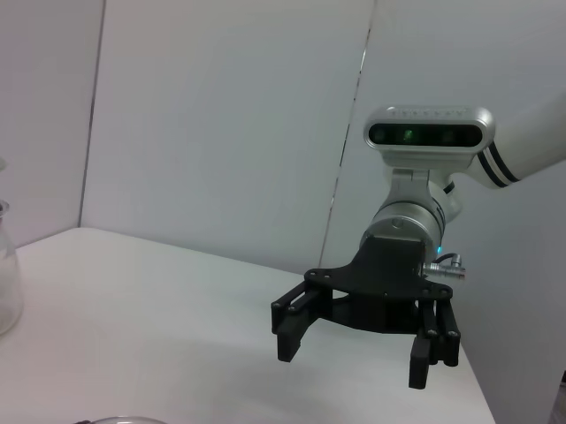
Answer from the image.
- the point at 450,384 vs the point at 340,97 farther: the point at 340,97
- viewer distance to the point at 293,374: 52cm
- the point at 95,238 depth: 83cm
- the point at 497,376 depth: 81cm
